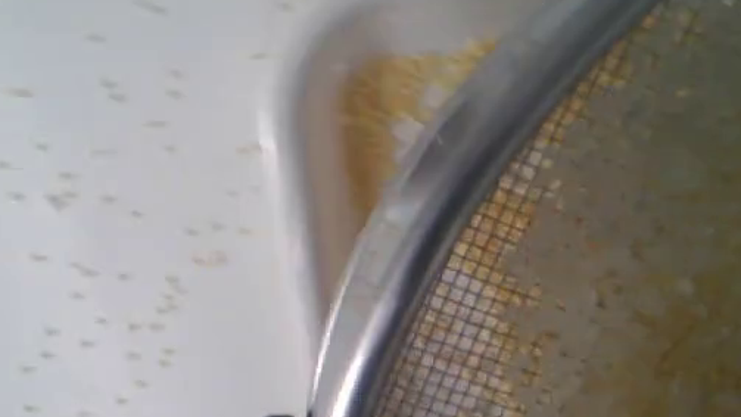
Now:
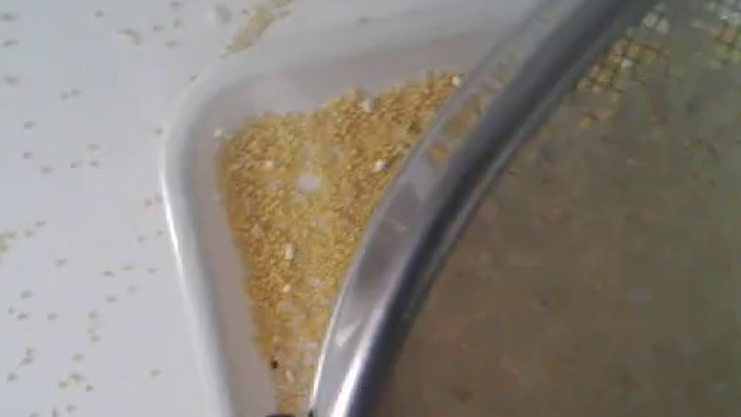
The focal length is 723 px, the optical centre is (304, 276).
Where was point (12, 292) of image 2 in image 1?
[80, 246]
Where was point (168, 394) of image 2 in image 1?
[251, 375]
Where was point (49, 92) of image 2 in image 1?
[138, 5]
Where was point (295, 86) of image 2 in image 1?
[440, 17]
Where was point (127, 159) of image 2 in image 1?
[226, 96]
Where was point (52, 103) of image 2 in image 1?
[141, 20]
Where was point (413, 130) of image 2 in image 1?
hidden
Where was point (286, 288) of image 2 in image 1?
hidden
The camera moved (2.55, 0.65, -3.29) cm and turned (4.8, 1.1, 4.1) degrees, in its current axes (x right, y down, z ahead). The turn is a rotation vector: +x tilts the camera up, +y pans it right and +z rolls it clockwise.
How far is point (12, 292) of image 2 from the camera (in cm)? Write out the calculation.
In image 1: (80, 246)
Lens distortion: small
Without the rotation = (80, 246) rotated by (-4.8, -1.1, -4.1) degrees = (65, 323)
Parallax in x = 65 − 12 = 53 px
Pixels from centre = 65 − 304 = -239 px
Depth = (focal length × move right − pixels from centre × move ahead) ÷ parallax = (723 × 2.55 − (-239) × (-3.29)) ÷ 53 = (1843.65 − 786.31) ÷ 53 = 1057.34 ÷ 53 = 19.9 cm
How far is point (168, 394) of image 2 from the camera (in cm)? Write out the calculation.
In image 1: (251, 375)
Lens distortion: small
Without the rotation = (251, 375) rotated by (-4.8, -1.1, -4.1) degrees = (246, 442)
Parallax in x = 246 − 168 = 78 px
Pixels from centre = 246 − 304 = -58 px
Depth = (focal length × move right − pixels from centre × move ahead) ÷ parallax = (723 × 2.55 − (-58) × (-3.29)) ÷ 78 = (1843.65 − 190.82) ÷ 78 = 1652.83 ÷ 78 = 21.2 cm
